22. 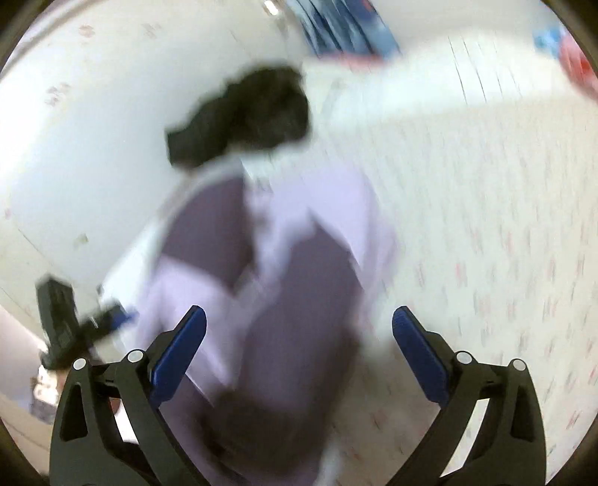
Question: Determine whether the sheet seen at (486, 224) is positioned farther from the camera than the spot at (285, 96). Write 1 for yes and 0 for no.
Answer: 0

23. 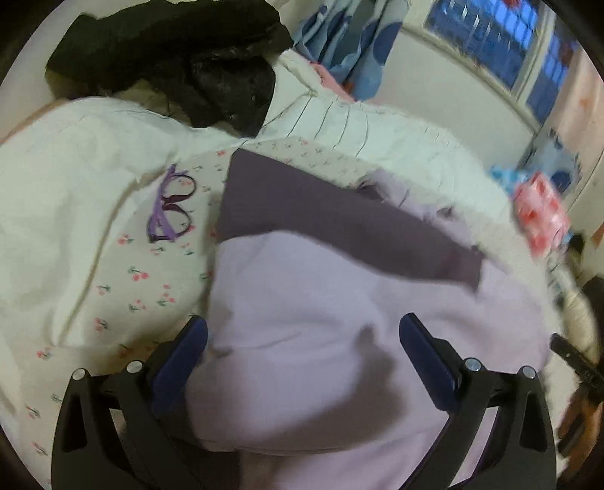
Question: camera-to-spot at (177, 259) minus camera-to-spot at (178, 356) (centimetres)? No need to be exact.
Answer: 10 centimetres.

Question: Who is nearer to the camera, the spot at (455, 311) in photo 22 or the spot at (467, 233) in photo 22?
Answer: The spot at (455, 311) in photo 22.

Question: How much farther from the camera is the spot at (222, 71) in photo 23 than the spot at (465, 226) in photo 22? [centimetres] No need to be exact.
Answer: 6 centimetres.

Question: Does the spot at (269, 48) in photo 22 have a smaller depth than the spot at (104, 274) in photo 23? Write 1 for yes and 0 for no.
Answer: 0

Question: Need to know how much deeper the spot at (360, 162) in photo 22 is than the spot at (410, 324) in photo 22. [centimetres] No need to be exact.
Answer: 32 centimetres.

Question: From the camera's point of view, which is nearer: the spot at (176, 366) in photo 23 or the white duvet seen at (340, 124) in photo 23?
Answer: The spot at (176, 366) in photo 23.

